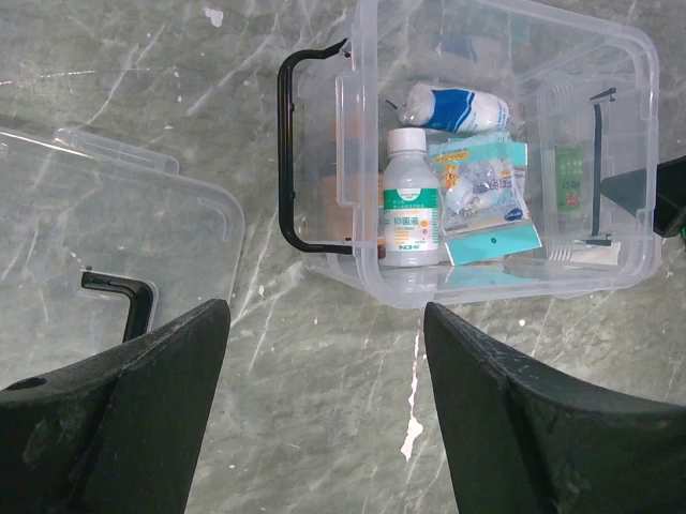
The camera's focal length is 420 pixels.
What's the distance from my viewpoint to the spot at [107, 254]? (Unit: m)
0.265 m
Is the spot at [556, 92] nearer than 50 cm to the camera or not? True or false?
true
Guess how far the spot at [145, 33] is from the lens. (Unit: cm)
26.5 cm
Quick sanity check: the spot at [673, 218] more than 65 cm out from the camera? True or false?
false
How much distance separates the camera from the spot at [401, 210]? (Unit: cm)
29.7 cm
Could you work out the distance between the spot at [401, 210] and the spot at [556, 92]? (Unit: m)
0.175 m
